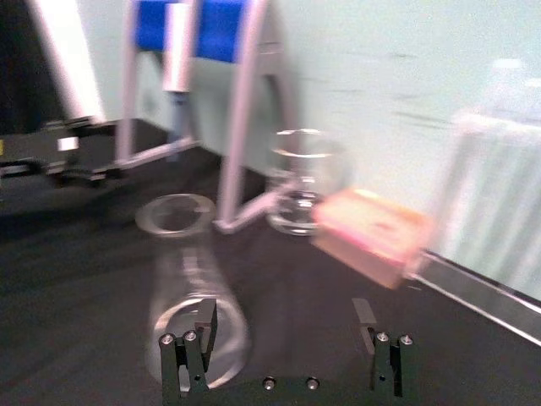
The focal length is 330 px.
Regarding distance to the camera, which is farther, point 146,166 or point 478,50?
point 146,166

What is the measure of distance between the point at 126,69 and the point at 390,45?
1.354ft

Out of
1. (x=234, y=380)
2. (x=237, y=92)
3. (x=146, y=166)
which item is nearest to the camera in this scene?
(x=234, y=380)

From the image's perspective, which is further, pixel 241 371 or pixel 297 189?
pixel 297 189

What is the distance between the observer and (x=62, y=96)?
980 millimetres

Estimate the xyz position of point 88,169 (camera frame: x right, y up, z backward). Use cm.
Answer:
(-20.2, 3.8, -37.1)

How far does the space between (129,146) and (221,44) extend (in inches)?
11.44

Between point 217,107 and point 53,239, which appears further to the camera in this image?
point 217,107

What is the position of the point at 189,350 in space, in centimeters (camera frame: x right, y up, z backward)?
(-3.1, -5.9, -13.2)

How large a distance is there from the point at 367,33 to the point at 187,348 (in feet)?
1.235

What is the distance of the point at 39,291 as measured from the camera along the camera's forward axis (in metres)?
0.356

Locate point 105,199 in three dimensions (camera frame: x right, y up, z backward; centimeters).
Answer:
(-25.4, 0.6, -51.6)

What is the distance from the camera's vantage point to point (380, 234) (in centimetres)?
36.4

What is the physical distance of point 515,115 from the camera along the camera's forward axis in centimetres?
30.1

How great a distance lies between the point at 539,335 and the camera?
0.312 meters

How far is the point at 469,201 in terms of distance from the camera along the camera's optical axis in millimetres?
360

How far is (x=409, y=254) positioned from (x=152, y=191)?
15.39 inches

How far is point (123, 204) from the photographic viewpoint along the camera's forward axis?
0.503 m

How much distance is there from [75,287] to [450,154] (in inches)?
16.98

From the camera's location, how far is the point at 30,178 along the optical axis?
1.852 ft

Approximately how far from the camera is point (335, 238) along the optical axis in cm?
39.6

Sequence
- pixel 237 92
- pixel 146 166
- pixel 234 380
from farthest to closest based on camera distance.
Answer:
pixel 146 166 → pixel 237 92 → pixel 234 380

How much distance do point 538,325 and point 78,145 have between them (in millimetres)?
800
